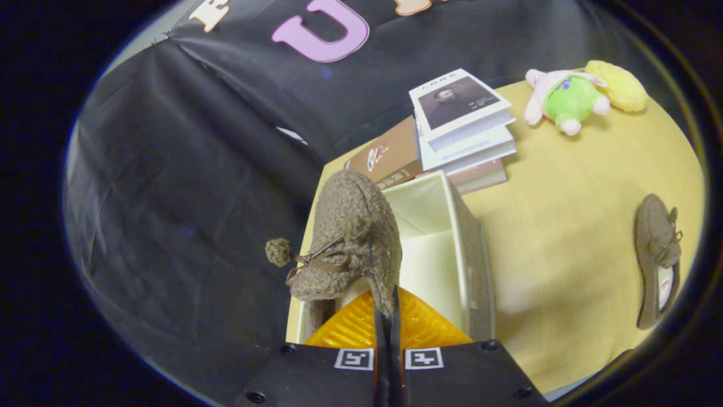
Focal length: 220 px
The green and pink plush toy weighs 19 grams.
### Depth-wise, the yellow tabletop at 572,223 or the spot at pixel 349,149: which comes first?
The yellow tabletop at 572,223.

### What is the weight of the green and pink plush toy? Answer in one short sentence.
The green and pink plush toy weighs 19 grams.

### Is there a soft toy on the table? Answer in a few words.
Yes, there is.

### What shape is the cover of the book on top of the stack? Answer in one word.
Rectangular

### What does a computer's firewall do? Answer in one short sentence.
It monitors network traffic and blocks connections that aren't allowed.

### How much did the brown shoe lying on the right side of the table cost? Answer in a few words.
Can't tell from the photo.

